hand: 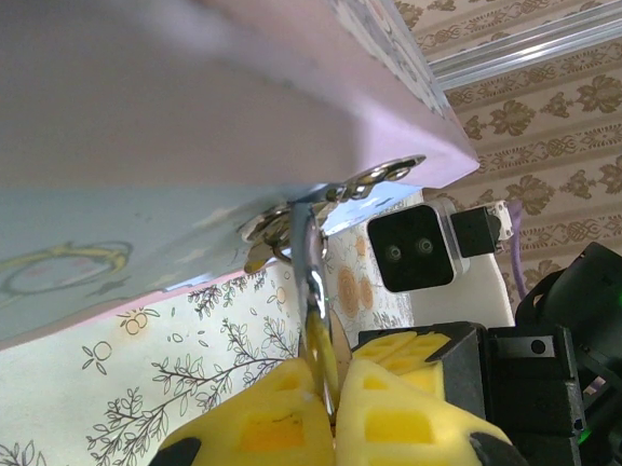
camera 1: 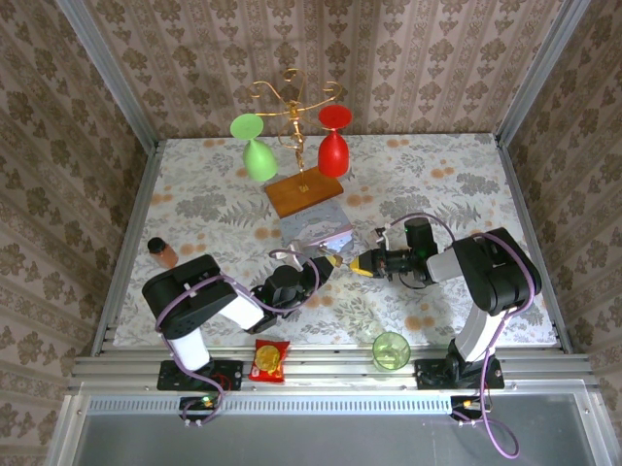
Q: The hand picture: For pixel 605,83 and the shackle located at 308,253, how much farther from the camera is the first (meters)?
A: 0.558 m
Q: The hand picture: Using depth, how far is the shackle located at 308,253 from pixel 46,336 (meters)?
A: 0.082 m
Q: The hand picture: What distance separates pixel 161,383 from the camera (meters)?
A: 0.146 m
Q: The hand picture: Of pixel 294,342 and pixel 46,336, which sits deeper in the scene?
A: Pixel 294,342
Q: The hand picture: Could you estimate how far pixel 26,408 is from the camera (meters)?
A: 0.107 m
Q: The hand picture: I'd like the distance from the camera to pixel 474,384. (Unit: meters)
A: 0.157 m
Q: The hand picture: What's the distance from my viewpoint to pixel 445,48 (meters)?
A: 0.719 m
